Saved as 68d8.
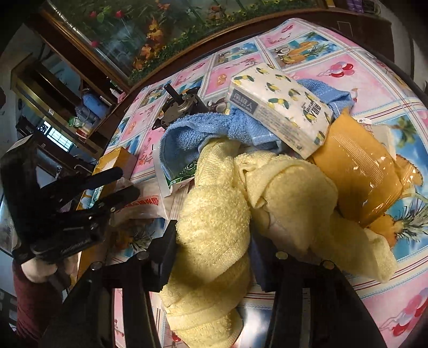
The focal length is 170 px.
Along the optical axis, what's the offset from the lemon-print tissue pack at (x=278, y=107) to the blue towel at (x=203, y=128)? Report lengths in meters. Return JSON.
{"result_m": 0.040}

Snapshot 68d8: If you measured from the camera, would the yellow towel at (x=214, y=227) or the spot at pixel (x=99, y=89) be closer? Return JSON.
{"result": "yellow towel at (x=214, y=227)"}

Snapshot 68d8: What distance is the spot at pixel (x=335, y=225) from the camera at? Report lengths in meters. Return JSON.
{"result_m": 0.082}

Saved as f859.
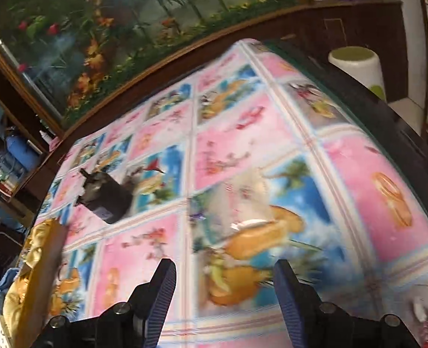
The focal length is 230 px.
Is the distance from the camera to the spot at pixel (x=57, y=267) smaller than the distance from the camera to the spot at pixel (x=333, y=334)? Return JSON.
{"result": false}

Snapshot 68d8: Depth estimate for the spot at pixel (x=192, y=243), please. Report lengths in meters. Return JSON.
{"result_m": 0.091}

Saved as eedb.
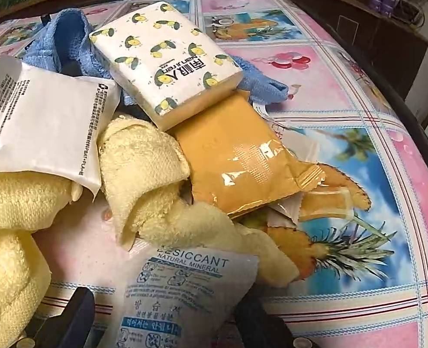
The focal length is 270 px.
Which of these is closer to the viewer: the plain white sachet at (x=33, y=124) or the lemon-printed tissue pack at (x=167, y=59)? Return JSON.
{"result": "plain white sachet"}

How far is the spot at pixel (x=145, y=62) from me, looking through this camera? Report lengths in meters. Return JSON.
{"result_m": 0.125}

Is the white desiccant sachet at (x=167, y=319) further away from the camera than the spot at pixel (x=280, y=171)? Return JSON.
{"result": false}

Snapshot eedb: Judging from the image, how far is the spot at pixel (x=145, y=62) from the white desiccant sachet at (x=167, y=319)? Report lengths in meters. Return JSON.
{"result_m": 0.118}

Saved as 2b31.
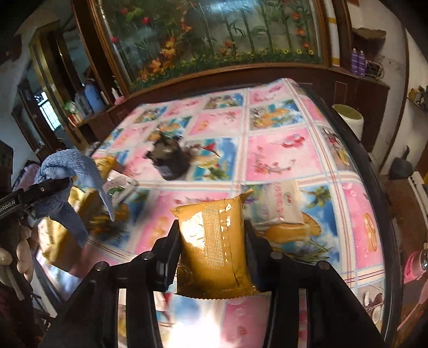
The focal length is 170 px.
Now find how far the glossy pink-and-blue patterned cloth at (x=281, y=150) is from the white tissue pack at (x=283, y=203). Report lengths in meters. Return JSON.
{"result_m": 0.119}

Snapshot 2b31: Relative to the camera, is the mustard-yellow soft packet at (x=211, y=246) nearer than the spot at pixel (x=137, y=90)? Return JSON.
{"result": true}

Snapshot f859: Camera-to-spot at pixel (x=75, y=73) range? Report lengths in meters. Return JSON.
{"result_m": 1.189}

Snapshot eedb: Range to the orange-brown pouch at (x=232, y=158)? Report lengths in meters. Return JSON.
{"result_m": 0.132}

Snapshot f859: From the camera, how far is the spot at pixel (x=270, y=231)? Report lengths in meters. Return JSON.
{"result_m": 0.183}

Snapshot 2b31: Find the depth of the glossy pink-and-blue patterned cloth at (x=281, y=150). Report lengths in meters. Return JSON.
{"result_m": 0.276}

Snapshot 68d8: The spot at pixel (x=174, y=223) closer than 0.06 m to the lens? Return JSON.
{"result": false}

